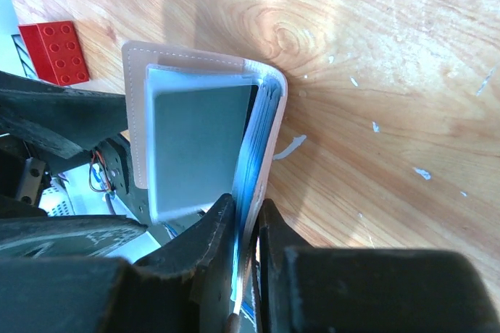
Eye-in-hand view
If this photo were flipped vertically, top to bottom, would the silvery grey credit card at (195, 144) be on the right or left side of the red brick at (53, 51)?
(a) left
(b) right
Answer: (b)
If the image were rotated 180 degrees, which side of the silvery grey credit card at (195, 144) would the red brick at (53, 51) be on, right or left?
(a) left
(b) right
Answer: (b)
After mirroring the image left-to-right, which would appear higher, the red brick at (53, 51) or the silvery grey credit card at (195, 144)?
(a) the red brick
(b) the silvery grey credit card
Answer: (a)
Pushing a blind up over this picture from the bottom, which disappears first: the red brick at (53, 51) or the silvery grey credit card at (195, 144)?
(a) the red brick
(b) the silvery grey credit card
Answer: (b)
